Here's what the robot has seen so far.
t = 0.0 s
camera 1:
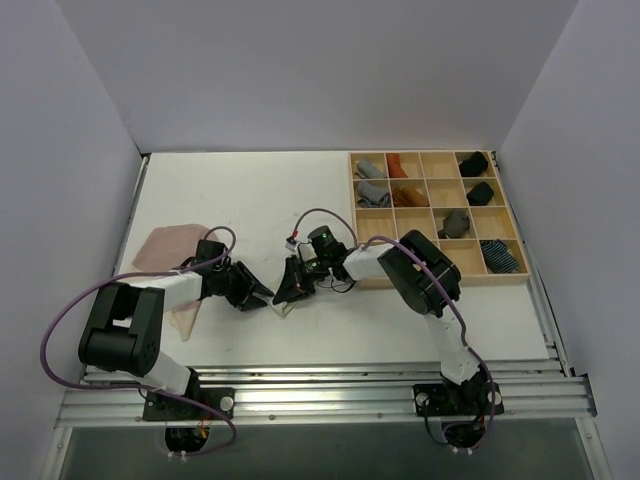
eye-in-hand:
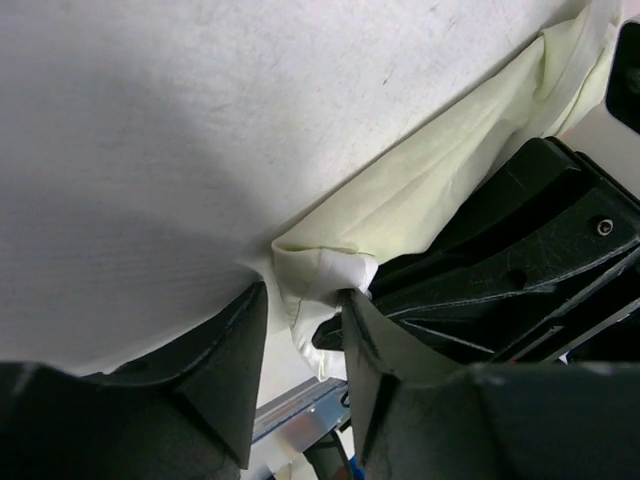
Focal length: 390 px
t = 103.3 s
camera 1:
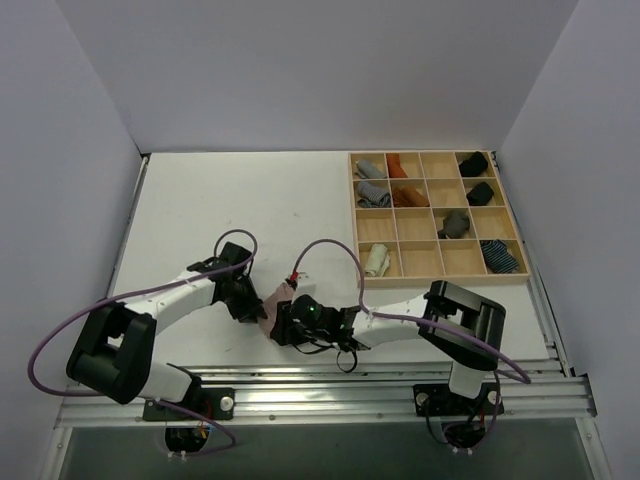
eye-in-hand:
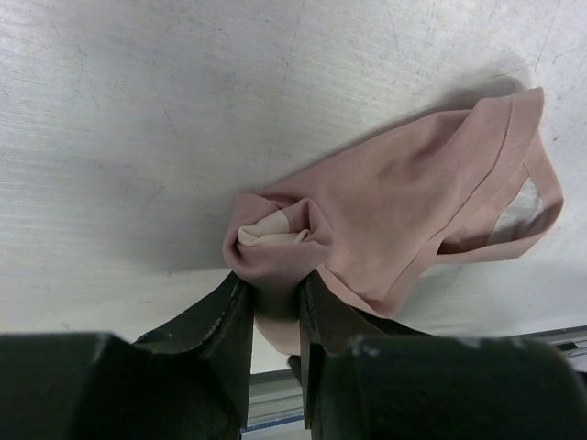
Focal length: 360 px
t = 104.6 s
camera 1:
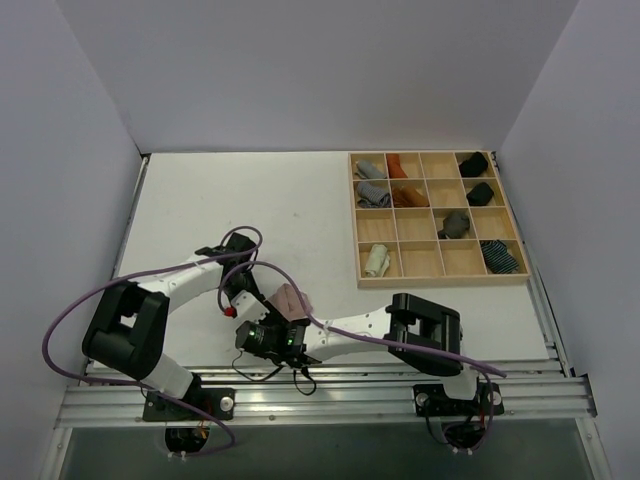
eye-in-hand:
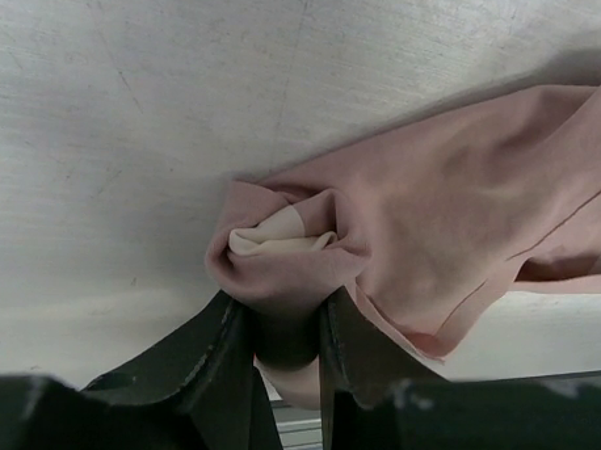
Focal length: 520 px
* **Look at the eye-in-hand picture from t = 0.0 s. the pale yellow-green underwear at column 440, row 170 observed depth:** 5.9 inches
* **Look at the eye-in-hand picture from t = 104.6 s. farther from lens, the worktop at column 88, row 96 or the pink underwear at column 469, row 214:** the pink underwear
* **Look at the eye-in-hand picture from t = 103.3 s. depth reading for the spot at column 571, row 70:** 5.3 inches
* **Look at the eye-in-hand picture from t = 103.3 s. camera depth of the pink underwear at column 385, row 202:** 5.6 inches
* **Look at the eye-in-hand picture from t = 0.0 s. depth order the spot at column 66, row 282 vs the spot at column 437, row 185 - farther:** the spot at column 437, row 185
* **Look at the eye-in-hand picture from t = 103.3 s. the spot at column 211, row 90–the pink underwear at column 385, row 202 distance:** 3.1 inches
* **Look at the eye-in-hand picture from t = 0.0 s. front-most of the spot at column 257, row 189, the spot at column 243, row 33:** the spot at column 243, row 33
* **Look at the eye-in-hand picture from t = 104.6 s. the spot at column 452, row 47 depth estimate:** 4.2 inches
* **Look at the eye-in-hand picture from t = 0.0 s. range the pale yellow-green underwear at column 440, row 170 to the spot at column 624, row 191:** 2.7 inches
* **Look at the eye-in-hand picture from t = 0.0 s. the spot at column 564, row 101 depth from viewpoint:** 6.6 inches
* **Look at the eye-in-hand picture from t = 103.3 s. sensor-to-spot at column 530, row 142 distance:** 5.3 inches
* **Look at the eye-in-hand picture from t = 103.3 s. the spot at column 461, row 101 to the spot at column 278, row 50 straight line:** 2.9 inches
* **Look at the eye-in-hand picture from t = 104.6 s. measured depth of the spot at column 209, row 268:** 5.0 inches
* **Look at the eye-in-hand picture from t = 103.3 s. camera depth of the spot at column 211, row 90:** 3.8 inches
